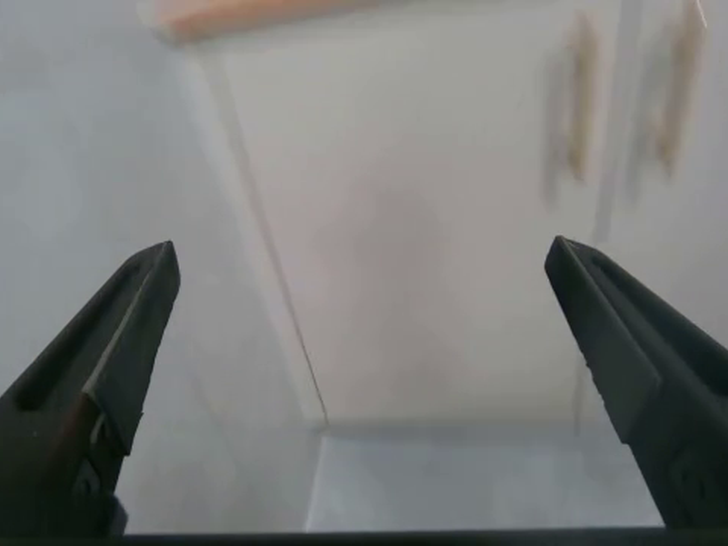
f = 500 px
### Figure out whether pixel [223, 114] or pixel [29, 249] is nearer the camera.
pixel [29, 249]

### what is distance of pixel [49, 261] to the camera
Measure in centimetres. Digits only.
36.6

### Depth check: is pixel [88, 96] in front of pixel [226, 417] from the camera's point of view?
Yes.

